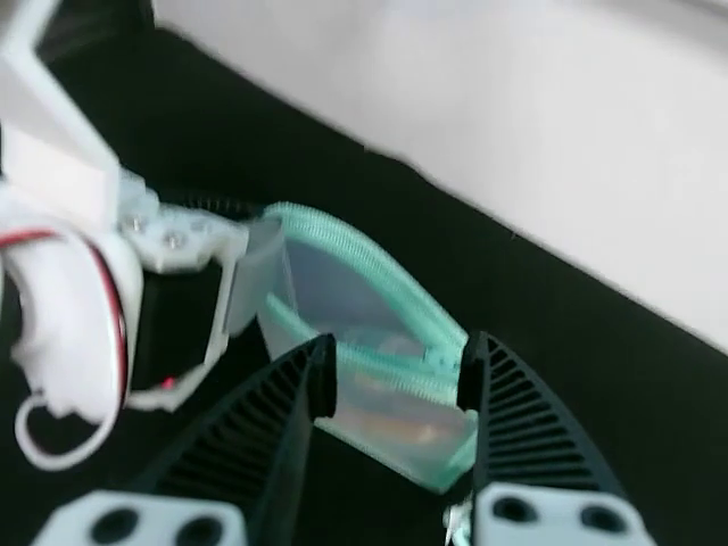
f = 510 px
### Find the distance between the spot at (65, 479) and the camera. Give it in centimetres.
33.7 centimetres.

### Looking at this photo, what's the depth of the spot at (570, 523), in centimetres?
7.3 centimetres.

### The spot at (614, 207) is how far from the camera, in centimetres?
40.2 centimetres.

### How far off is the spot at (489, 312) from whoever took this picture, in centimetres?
44.2 centimetres.

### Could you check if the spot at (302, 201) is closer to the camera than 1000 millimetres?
Yes.

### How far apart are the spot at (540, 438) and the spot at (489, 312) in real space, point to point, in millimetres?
355 millimetres.

